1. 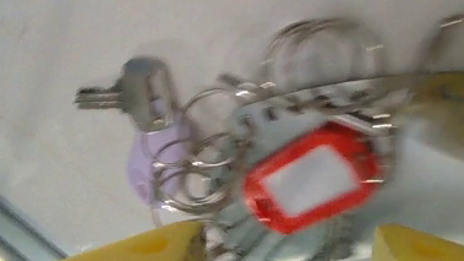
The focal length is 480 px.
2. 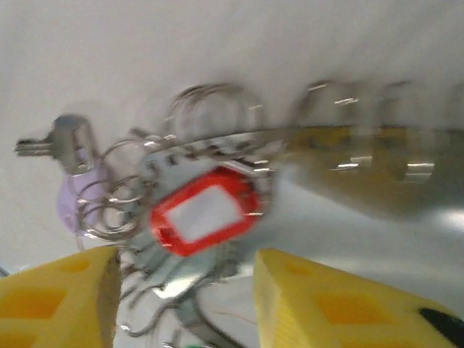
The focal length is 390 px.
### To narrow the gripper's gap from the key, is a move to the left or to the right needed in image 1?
left

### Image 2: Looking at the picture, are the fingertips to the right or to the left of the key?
right

